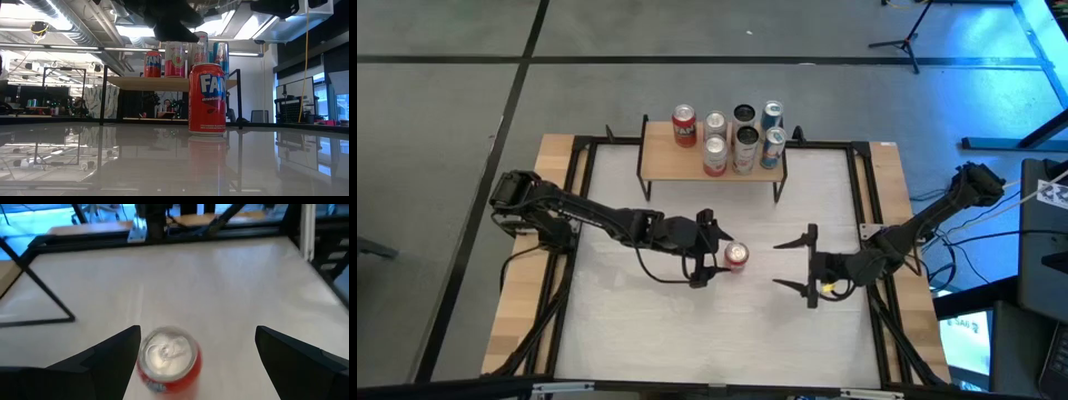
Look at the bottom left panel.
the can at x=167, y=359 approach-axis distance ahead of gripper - 3.4 centimetres.
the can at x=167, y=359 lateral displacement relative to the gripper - Left 1.8 centimetres.
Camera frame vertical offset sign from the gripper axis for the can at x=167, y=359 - Down.
